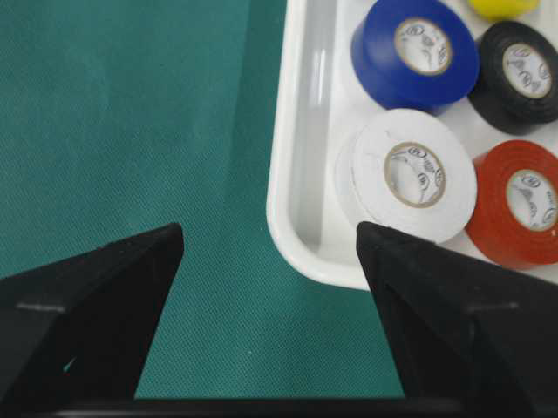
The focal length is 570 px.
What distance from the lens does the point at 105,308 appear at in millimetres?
105

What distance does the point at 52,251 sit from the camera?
0.251 m

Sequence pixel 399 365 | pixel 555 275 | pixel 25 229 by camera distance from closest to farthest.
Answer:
pixel 399 365
pixel 25 229
pixel 555 275

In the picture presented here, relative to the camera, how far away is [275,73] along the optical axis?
313 mm

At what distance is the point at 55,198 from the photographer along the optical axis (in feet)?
0.845

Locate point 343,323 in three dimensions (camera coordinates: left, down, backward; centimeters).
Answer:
(-3.4, 5.3, -28.4)

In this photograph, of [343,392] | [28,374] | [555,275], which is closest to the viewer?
[28,374]

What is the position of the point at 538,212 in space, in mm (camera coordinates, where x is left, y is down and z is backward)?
(-155, -3, -333)

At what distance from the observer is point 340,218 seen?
29.8 centimetres

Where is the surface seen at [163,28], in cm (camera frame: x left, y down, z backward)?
(5.9, -10.0, -30.0)

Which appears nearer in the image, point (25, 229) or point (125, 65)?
point (25, 229)

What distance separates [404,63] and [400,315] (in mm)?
220

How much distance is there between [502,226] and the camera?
30.5 cm

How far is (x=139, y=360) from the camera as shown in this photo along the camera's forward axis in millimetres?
125

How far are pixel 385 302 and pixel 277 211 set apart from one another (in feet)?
0.375

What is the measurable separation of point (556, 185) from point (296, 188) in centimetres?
15.4

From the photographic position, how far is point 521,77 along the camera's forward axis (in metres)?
0.365

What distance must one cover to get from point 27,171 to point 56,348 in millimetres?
192

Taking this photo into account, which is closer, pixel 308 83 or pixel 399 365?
pixel 399 365

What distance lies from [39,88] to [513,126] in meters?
0.270

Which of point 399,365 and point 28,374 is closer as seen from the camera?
point 28,374

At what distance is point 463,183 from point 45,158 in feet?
0.695

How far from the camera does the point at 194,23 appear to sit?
307 millimetres
